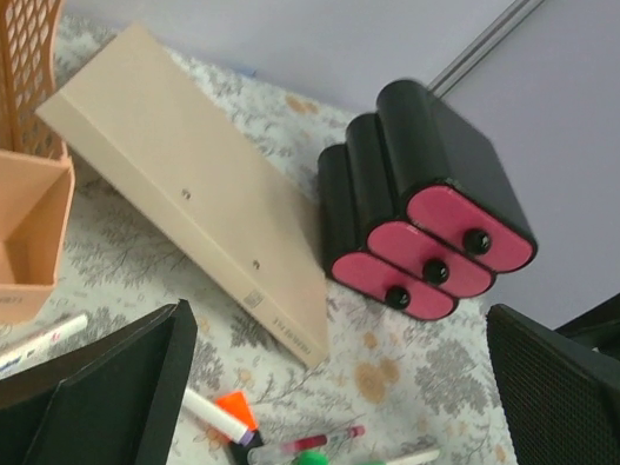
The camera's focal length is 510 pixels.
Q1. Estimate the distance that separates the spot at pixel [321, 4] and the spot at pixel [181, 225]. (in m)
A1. 0.449m

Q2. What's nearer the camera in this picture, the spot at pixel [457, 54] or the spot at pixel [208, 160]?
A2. the spot at pixel [208, 160]

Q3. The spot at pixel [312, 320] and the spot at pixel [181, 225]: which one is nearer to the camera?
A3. the spot at pixel [181, 225]

